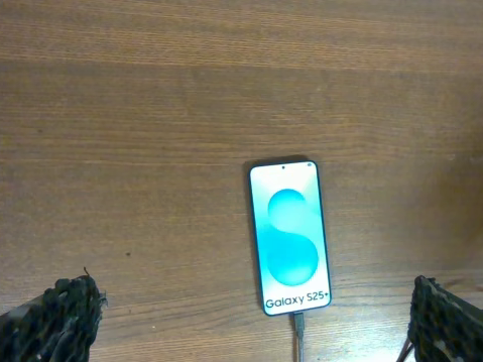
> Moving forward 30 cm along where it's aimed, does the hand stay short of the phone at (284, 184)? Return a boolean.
False
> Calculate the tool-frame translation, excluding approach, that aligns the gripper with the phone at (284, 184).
2.5 cm to the right; 8.3 cm down
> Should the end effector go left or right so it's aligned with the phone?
Right
